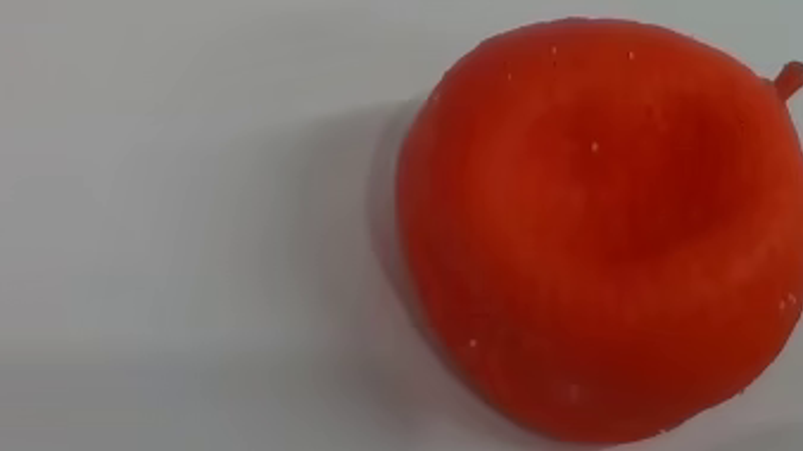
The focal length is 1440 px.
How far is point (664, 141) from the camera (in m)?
0.267
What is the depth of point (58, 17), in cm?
30.7
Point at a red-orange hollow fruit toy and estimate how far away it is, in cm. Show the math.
Pixel: (604, 188)
Opposite edges: (605, 20), (605, 442)
Span in the image = 442 - 20 = 422 px
Physical span ~ 8.0 cm
Depth = focal length * physical span / span in the image = 1440 * 8.0 / 422 = 27.3 cm
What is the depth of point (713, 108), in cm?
26.9
